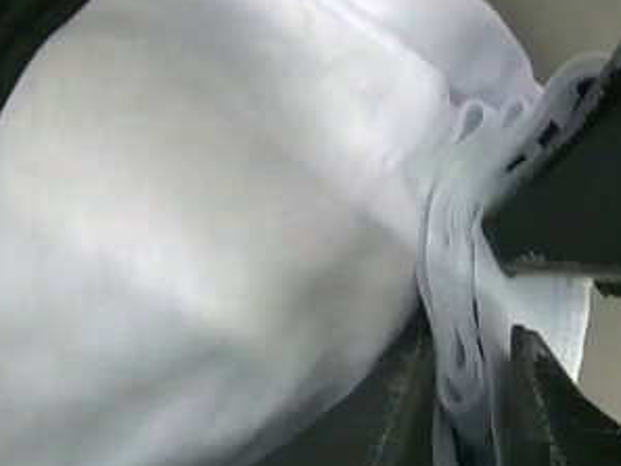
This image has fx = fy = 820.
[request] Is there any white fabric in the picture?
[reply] Yes, there is white fabric in the picture.
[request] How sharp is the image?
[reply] Rather soft and slightly blurry.
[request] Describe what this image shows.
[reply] A close-up of white cloth bunched into folds on the right side, with dark gripper parts around it.
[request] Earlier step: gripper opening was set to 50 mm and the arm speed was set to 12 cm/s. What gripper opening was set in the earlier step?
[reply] The gripper opening was set to 50 mm.
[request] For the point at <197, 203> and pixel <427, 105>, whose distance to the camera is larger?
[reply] pixel <427, 105>
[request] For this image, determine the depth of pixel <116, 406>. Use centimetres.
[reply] around 11.3 centimeters
